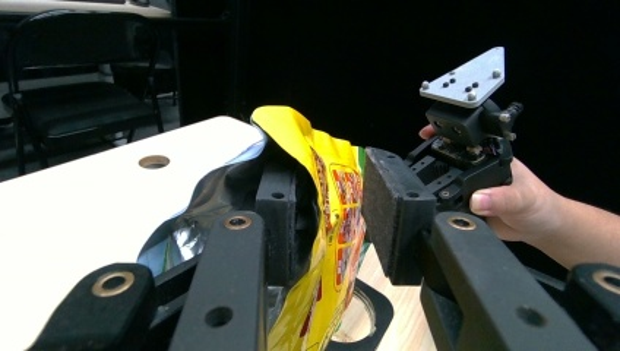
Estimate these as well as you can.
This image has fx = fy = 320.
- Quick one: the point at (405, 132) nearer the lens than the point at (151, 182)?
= No
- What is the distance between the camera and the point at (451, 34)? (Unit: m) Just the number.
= 0.899
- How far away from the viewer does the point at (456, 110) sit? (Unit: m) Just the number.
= 0.237
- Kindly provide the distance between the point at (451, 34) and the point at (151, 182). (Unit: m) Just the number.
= 0.870
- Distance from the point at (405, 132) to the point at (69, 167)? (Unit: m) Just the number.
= 0.914
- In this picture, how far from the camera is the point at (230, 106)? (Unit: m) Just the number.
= 1.520
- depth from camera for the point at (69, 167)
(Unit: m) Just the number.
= 0.492
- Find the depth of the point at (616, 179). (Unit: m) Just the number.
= 0.786
